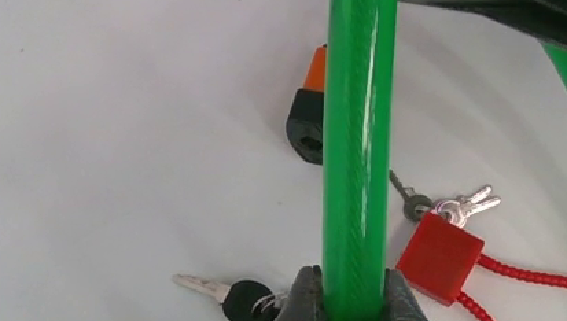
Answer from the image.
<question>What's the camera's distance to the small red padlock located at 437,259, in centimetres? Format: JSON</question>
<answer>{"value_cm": 25.9}</answer>
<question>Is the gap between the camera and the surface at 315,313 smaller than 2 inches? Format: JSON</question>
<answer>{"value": false}</answer>
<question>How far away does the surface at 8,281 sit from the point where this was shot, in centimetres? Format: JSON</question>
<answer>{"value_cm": 32.0}</answer>
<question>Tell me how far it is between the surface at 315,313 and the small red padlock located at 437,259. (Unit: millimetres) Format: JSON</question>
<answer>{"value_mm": 166}</answer>
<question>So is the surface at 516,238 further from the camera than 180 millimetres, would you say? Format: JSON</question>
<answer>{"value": true}</answer>
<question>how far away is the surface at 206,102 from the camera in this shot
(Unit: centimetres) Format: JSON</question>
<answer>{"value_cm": 33.2}</answer>
